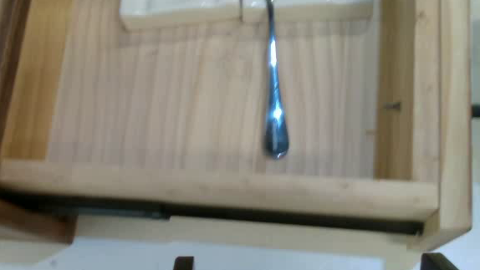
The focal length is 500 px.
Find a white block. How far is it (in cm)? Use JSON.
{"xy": [151, 4], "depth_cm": 43.7}
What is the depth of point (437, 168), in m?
0.30
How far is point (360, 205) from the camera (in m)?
0.31
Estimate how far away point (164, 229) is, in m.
0.43
